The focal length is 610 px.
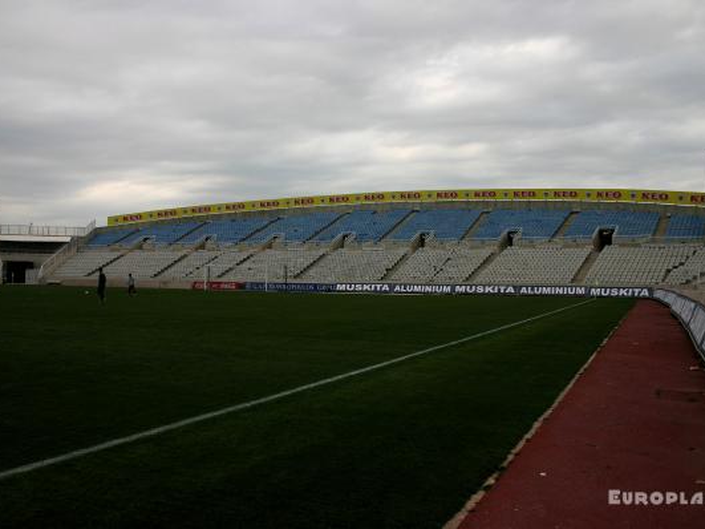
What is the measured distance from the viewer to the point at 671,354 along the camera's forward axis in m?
13.2

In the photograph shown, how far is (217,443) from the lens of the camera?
5.61m

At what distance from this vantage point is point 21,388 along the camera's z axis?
7.96 metres

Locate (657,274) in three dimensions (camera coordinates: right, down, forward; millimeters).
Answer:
(23538, 770, 47140)

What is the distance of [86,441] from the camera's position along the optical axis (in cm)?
553

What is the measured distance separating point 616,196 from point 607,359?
54.7 metres

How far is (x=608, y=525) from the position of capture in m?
4.06

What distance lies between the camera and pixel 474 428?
630cm

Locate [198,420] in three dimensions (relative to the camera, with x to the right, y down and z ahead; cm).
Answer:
(-163, 165, 642)

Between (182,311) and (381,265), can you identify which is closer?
(182,311)

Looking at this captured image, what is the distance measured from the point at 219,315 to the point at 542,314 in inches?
509

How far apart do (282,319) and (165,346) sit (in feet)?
26.2

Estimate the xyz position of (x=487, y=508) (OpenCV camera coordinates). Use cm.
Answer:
(94, 169, 422)

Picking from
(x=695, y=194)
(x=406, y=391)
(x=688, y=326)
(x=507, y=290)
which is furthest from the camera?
(x=695, y=194)

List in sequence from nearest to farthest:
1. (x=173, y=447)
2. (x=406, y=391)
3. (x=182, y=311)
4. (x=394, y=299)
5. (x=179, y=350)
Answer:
(x=173, y=447) < (x=406, y=391) < (x=179, y=350) < (x=182, y=311) < (x=394, y=299)

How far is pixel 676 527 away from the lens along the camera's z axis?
13.4 feet

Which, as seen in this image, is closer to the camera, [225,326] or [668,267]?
[225,326]

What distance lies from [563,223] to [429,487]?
60.3 metres

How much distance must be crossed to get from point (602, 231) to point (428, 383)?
54.8 meters

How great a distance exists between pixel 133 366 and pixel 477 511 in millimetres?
7423

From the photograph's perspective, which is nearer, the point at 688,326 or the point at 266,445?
the point at 266,445

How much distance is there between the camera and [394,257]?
198 feet

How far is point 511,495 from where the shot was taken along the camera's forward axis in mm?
4500
